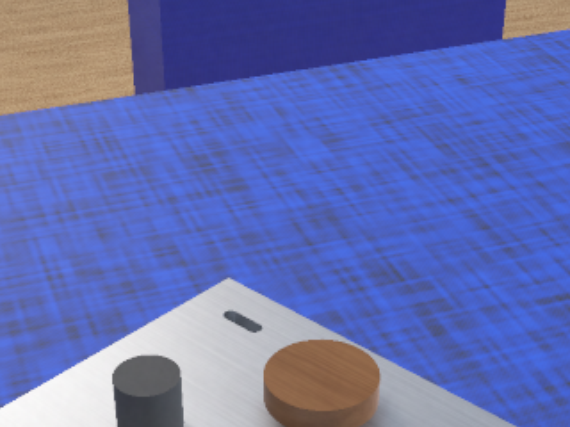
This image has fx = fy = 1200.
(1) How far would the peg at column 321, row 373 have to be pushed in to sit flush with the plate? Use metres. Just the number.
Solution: 0.008
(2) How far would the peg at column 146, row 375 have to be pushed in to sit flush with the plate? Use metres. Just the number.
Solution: 0.018
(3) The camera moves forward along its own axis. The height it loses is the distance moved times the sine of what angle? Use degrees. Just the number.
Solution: 30
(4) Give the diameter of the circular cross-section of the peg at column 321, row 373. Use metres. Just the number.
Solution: 0.033
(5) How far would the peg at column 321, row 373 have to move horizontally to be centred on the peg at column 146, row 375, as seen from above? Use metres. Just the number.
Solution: 0.050
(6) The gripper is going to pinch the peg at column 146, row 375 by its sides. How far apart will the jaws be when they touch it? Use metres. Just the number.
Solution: 0.019
